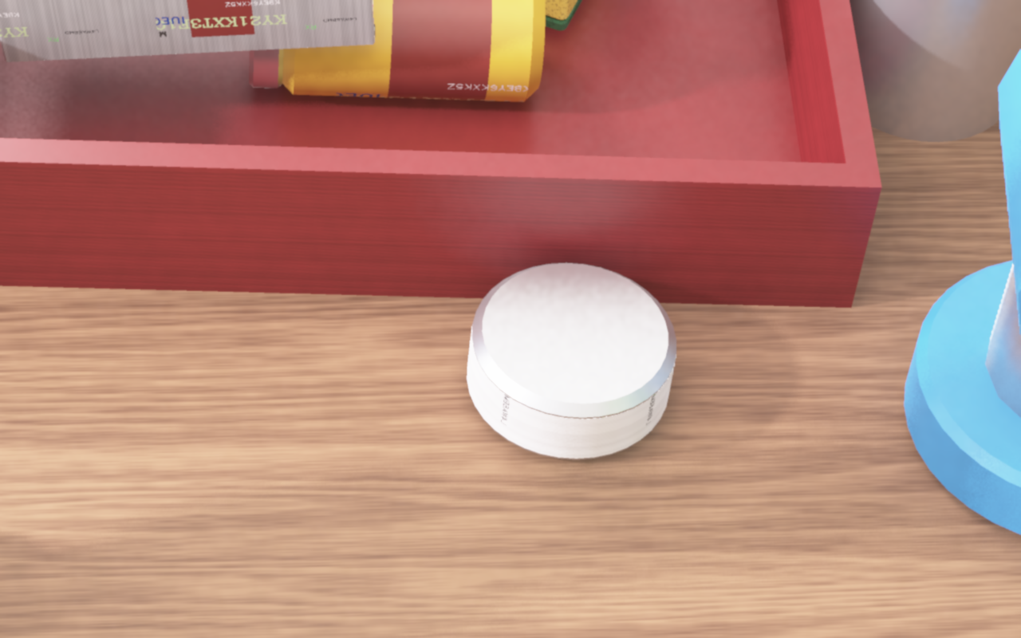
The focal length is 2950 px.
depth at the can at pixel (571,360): 3.9 feet
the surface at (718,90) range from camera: 4.5 feet
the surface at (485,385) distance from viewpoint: 3.9 feet
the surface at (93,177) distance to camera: 3.9 feet
